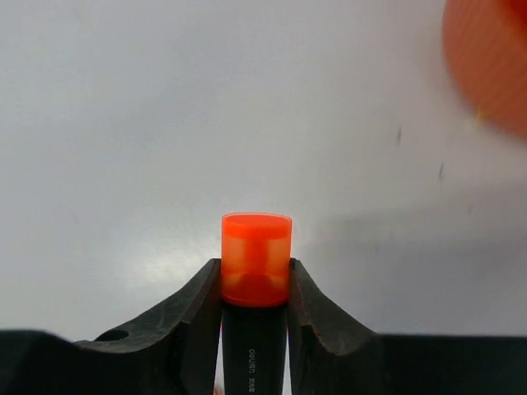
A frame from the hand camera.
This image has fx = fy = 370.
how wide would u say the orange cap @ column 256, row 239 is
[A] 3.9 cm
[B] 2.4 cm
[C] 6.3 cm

B

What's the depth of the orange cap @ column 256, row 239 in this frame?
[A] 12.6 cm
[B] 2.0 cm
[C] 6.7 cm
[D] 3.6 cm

A

